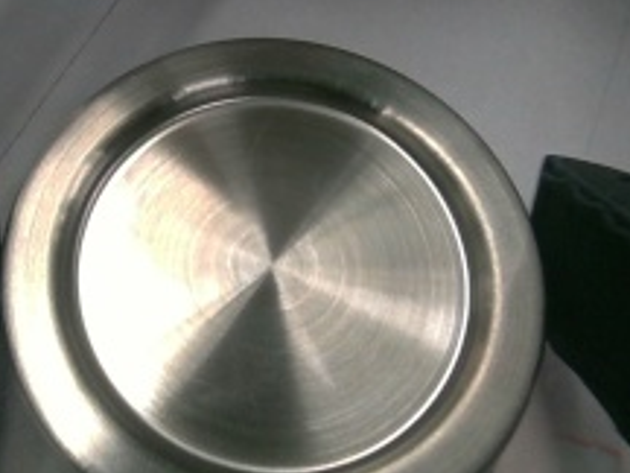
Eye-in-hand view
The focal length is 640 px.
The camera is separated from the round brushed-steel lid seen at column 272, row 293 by 83 millimeters.
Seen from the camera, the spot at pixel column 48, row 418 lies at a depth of 71 millimeters.
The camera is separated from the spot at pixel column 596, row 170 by 94 millimeters.
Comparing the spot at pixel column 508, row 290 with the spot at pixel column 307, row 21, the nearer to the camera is the spot at pixel column 508, row 290.
